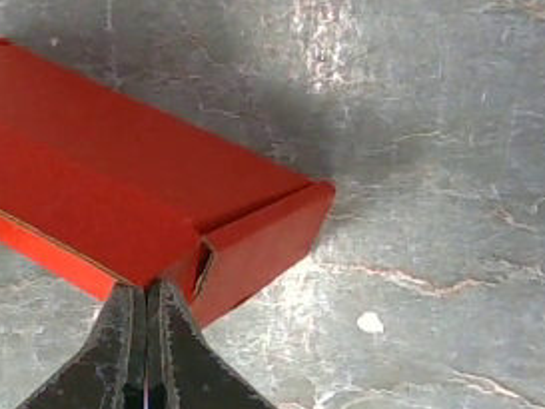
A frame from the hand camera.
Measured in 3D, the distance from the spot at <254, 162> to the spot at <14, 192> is 8 cm.
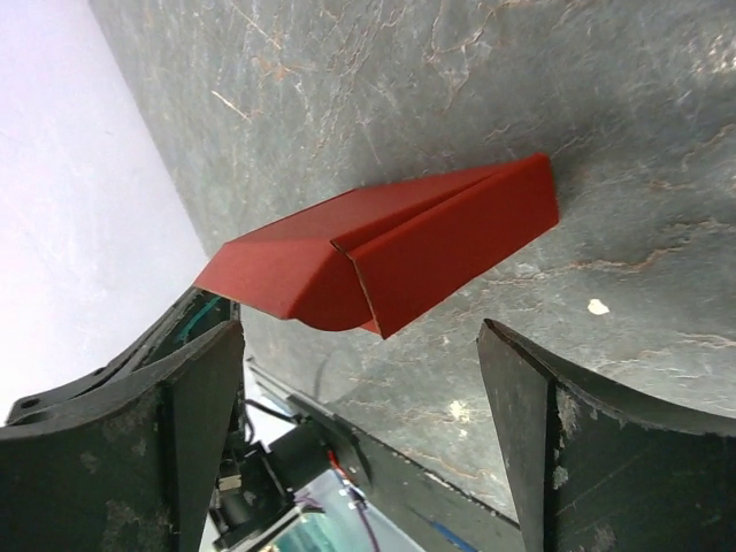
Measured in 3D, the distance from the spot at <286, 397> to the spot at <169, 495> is 55 cm.
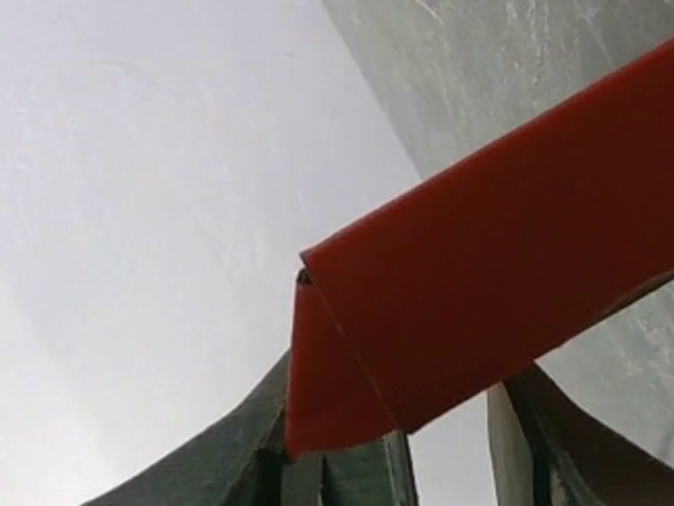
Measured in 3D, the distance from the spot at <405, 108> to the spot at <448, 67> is 21 cm.
